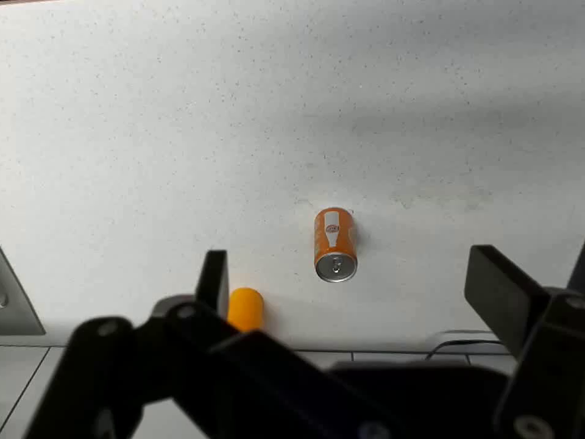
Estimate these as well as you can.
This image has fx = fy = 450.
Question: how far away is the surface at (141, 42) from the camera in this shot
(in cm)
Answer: Approx. 52.6 centimetres

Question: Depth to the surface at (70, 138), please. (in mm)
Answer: Approx. 604 millimetres

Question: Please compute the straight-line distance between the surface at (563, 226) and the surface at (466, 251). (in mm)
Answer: Approx. 127 millimetres

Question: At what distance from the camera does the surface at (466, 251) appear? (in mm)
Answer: Approx. 672 millimetres

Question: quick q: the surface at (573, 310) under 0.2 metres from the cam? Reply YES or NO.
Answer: YES

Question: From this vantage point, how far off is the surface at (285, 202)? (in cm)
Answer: Approx. 64.0 centimetres

